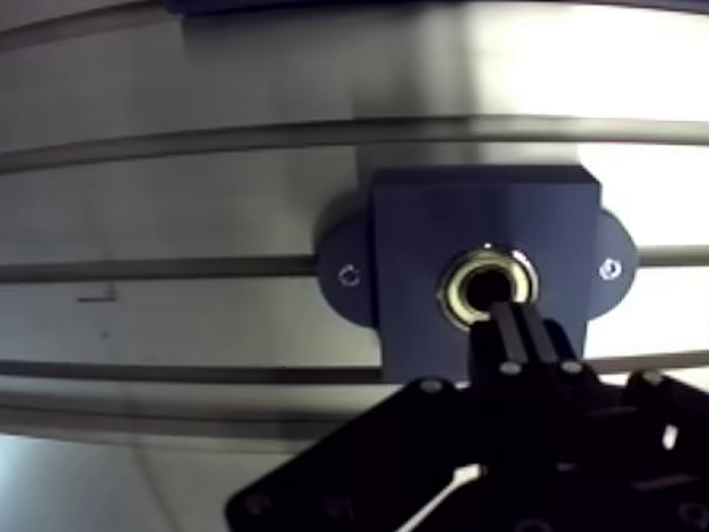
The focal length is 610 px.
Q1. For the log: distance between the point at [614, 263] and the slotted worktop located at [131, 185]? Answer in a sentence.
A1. Going straight from the point at [614, 263] to the slotted worktop located at [131, 185] covers 7.2 inches.

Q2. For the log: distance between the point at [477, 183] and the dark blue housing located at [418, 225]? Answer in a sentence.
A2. Going straight from the point at [477, 183] to the dark blue housing located at [418, 225] covers 0.9 inches.

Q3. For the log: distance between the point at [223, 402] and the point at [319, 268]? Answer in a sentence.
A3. Going straight from the point at [223, 402] to the point at [319, 268] covers 3.4 inches.

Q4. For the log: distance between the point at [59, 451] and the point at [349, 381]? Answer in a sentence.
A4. Going straight from the point at [59, 451] to the point at [349, 381] covers 6.0 inches.

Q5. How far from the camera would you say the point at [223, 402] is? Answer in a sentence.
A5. The point at [223, 402] has a depth from the camera of 10.3 inches.

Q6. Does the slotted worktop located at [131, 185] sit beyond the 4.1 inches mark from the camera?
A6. yes

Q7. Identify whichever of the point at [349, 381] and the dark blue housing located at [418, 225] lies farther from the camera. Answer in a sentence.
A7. Of the point at [349, 381] and the dark blue housing located at [418, 225], the one with the larger depth is the point at [349, 381].

